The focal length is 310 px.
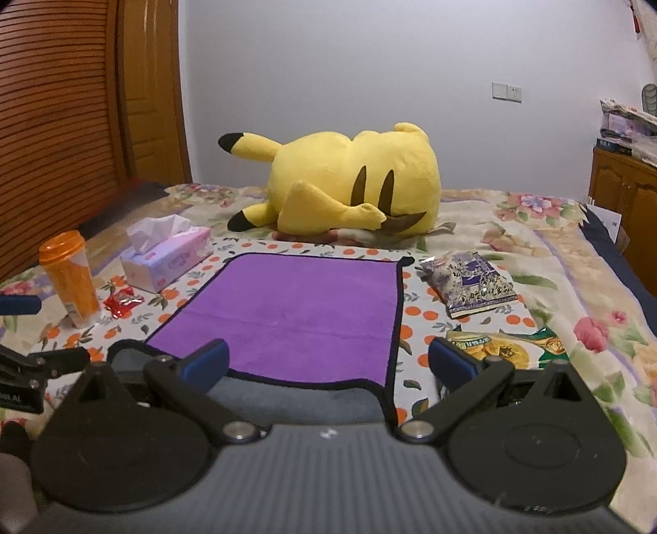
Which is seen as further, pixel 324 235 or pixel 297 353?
pixel 324 235

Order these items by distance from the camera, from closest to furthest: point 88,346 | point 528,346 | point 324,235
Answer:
1. point 528,346
2. point 88,346
3. point 324,235

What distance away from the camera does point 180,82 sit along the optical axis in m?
1.581

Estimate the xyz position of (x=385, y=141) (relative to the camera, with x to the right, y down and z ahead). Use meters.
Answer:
(0.116, -0.269, 0.591)

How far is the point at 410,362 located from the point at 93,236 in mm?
831

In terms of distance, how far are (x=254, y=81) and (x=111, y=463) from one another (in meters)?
1.942

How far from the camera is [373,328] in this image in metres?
0.354

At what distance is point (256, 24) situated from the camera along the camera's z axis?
1.341m

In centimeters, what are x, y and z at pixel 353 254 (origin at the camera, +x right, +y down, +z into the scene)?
(4.2, -2.8, 54.0)

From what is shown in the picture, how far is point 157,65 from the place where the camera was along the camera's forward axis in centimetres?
135.1

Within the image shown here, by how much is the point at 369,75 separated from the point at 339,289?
1446mm

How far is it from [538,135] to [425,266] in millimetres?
1484

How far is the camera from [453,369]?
4.04 inches

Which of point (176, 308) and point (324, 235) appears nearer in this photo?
point (176, 308)

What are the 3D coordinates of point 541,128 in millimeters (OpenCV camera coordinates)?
(1157, -775, 1235)

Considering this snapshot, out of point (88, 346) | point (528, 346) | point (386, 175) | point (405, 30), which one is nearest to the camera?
point (528, 346)

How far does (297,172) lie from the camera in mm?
608

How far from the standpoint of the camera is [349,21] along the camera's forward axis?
4.086ft

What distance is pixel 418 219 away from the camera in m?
0.594

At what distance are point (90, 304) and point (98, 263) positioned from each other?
0.272 m

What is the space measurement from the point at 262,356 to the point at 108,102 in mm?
1020

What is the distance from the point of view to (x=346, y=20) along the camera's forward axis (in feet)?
4.087

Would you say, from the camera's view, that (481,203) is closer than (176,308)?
No
